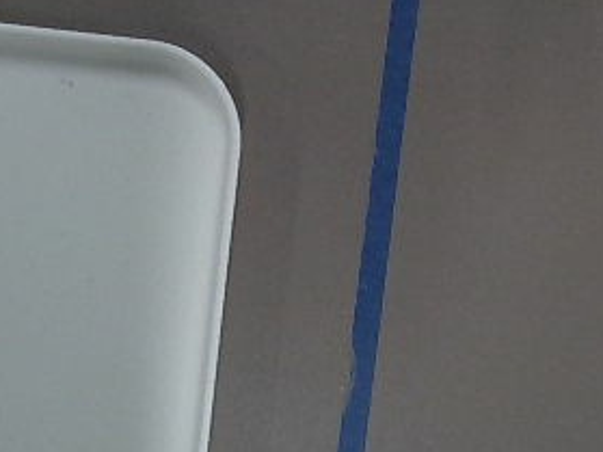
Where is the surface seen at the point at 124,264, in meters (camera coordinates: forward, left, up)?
(0.371, 0.066, -0.014)

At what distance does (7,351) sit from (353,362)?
0.129 m

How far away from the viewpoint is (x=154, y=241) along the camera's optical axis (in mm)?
371

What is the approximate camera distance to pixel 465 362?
0.379 meters

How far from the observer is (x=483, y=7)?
368 millimetres

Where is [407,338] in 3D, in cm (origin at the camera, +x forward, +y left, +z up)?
(37.8, -4.0, -4.2)

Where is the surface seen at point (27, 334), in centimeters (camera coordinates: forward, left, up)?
(37.3, 10.2, -4.0)

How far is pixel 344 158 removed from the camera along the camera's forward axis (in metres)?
0.372

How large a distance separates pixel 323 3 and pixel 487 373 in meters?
0.152

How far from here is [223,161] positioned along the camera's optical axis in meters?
0.368

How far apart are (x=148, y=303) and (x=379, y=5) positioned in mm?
140

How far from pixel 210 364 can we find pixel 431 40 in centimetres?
14.6

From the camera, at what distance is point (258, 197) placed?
14.62 inches

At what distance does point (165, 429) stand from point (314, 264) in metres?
0.083

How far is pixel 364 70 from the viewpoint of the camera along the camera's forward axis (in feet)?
1.211

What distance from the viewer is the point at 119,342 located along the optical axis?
0.374 m

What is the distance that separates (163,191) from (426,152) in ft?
0.325

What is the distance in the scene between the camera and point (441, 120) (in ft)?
1.217
